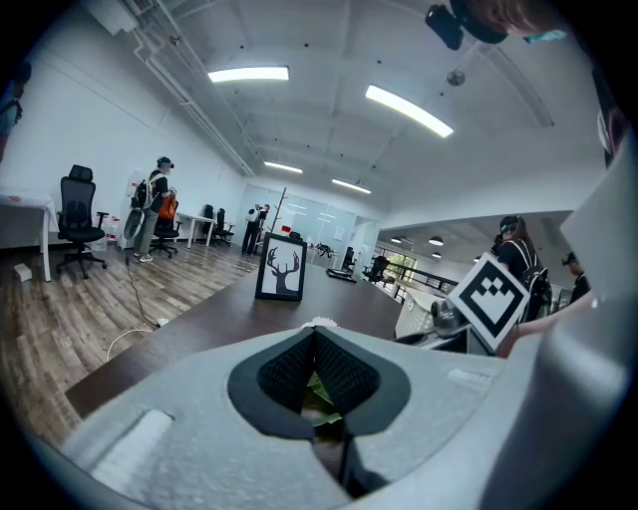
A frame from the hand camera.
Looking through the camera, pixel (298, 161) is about 4.75 m away.
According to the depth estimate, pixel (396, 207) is 4.53 m from the camera.
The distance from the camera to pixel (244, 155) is 4.15 m.
